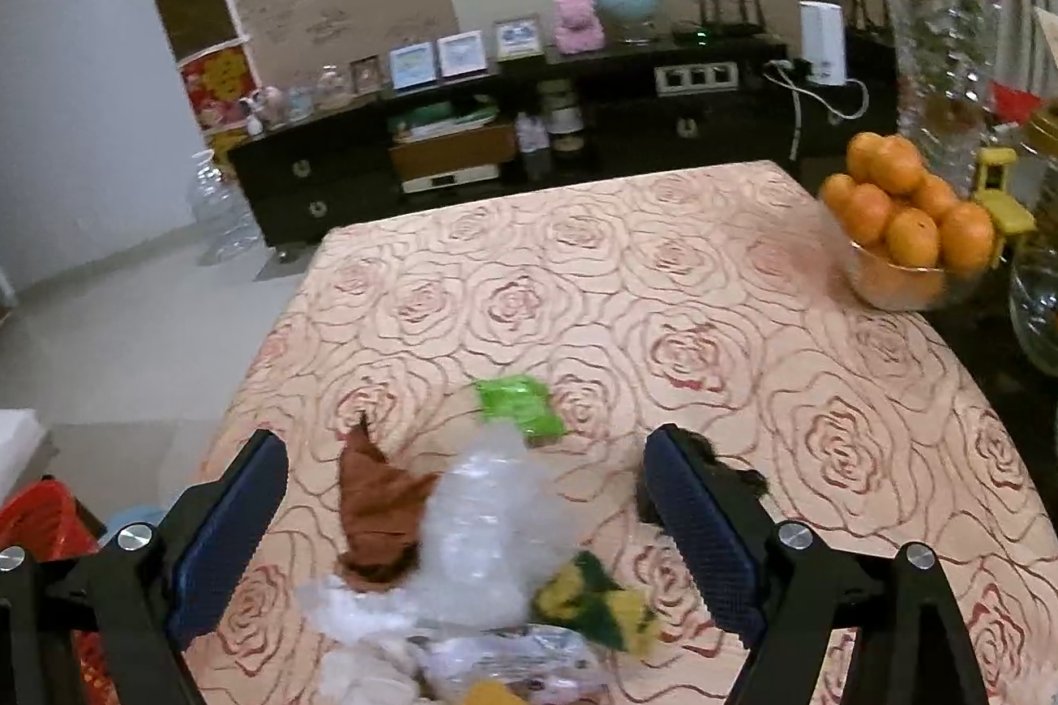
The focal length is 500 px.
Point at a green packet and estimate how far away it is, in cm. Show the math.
Location: (521, 397)
Edge pixels: (482, 413), (550, 404)
Apparent size = √((550 - 482)² + (413 - 404)²) = 69 px
Real size ≈ 4.7 cm
Distance = focal length · real size / apparent size = 500 · 4.7 / 69 = 34.1 cm
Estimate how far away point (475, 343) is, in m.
0.43
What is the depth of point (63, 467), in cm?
103.8
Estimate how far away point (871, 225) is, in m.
0.29
